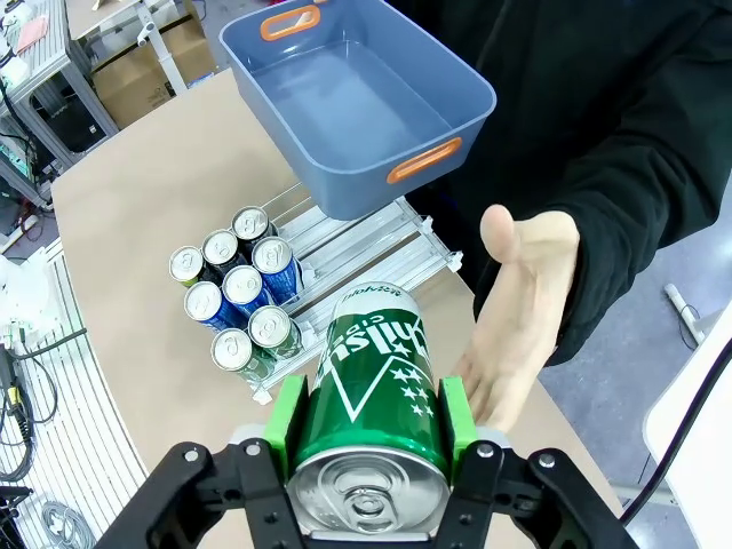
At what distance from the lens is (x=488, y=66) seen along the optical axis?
0.46 meters

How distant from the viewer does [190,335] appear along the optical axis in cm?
62.5

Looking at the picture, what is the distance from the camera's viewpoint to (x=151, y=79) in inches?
61.53

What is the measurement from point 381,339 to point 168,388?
57.0 cm

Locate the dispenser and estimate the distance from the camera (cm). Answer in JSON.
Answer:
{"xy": [344, 245], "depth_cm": 66.7}

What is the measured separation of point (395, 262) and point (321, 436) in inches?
21.93

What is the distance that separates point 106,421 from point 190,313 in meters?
0.45

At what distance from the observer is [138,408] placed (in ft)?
1.92

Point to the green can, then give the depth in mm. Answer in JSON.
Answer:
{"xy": [372, 379], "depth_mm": 125}

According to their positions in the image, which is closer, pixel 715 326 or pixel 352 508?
pixel 352 508

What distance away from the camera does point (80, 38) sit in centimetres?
153.2

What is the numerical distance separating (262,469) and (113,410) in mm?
809

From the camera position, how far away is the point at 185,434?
57.3cm

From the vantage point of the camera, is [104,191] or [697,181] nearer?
[697,181]

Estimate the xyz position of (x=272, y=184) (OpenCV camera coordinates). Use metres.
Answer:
(-0.164, -0.183, 0.714)

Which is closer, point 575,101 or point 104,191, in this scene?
point 575,101

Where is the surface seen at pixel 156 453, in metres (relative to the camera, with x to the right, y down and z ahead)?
(-0.331, 0.266, 0.562)

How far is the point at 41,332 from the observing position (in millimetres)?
754

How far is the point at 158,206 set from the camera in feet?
2.32
